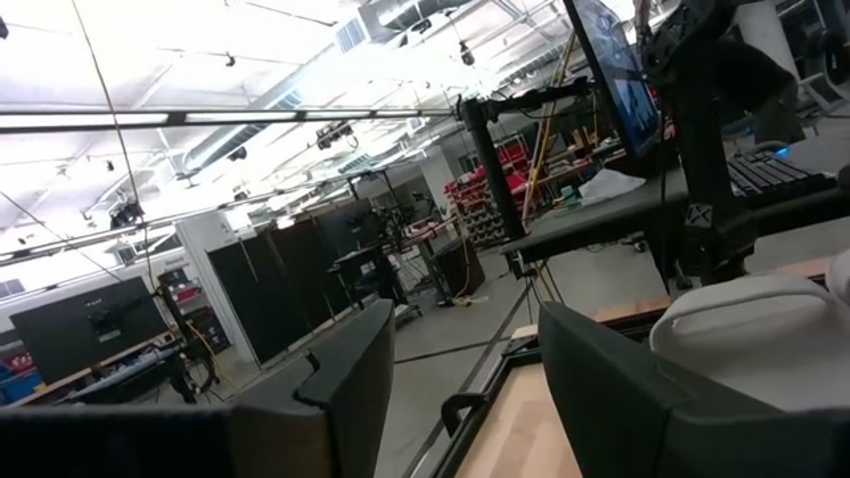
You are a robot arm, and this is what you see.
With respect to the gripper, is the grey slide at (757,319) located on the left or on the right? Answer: Right.
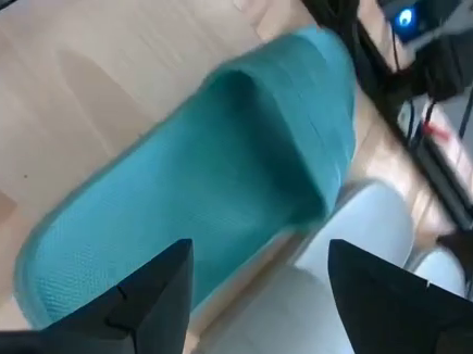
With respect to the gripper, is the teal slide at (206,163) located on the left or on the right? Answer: Left.
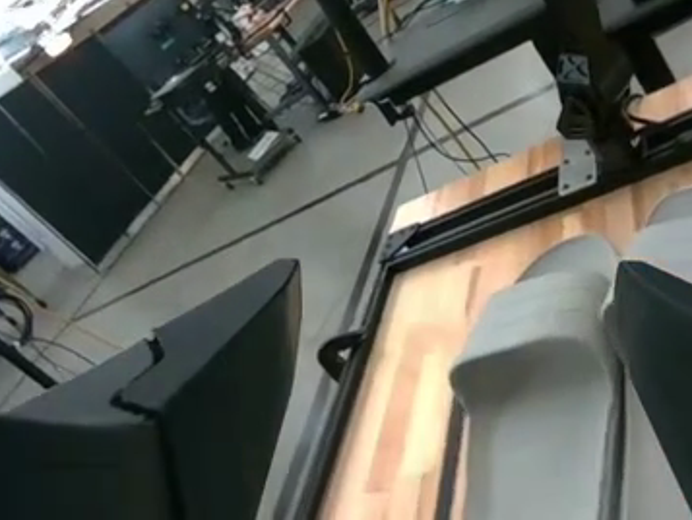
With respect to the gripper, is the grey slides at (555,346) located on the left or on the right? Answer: Right.
